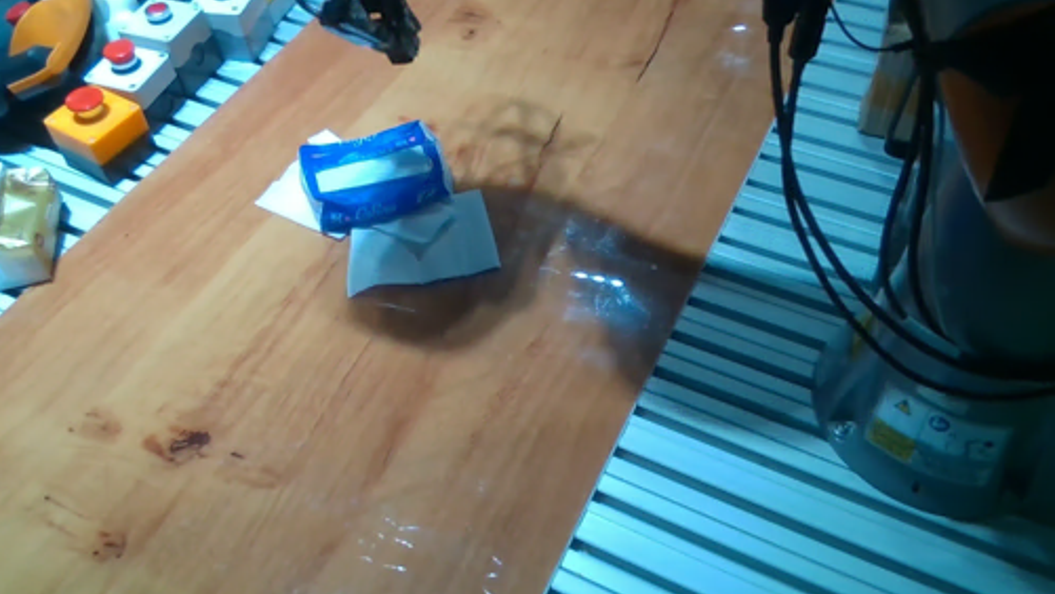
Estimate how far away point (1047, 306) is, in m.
0.649
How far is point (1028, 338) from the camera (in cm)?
64.9
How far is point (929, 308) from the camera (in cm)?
67.6
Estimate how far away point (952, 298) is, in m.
0.668
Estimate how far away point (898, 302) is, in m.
0.698
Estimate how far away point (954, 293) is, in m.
0.668
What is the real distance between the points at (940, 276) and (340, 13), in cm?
48.3
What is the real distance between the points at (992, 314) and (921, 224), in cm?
8.1
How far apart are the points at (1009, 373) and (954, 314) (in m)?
0.052
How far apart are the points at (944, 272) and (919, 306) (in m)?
0.029
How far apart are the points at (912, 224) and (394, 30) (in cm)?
43.9
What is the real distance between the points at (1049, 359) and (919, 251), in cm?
10.9
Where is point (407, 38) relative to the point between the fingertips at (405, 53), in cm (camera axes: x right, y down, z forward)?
0.2, -1.2, -0.5
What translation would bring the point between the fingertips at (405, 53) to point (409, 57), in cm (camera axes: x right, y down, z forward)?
0.6, 0.7, -1.5
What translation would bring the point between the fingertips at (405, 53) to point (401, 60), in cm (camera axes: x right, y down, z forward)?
-0.1, 0.9, -2.1
